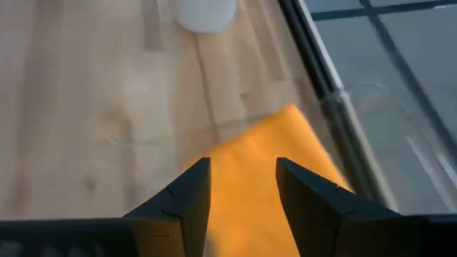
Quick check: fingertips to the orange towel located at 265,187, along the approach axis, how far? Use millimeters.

112 mm

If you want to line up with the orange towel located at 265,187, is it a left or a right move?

right

